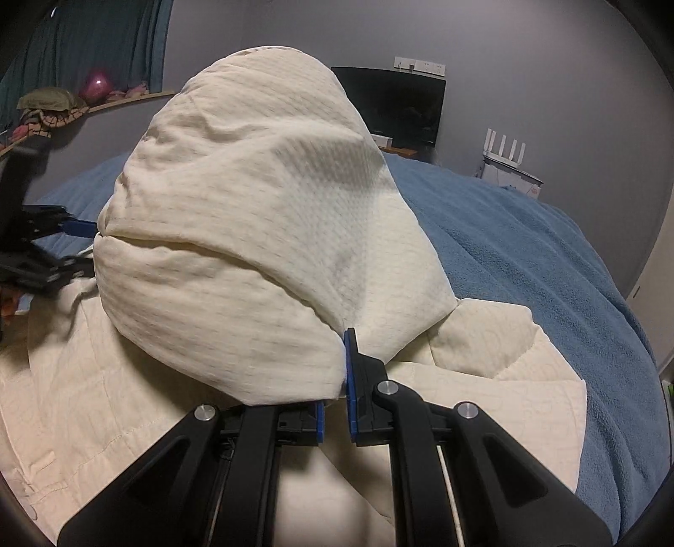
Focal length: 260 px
How far away from the viewer does the point at 467,412 sit? Use a full sentence.

The z-distance from the camera to the point at 467,412 is 0.063m.

distance camera the point at 311,336
Use a full sentence.

The point at 311,336 sits 0.085m from the camera.

How long would a straight line from the point at 311,336 to the point at 429,418 be? Use a full sentence.

Taking depth into account, the point at 311,336 and the point at 429,418 are 0.046m apart.

The point at 181,183 to the point at 487,258, how far? Use a full sentence.

The vector from the point at 181,183 to the point at 487,258 has a length of 0.331m.

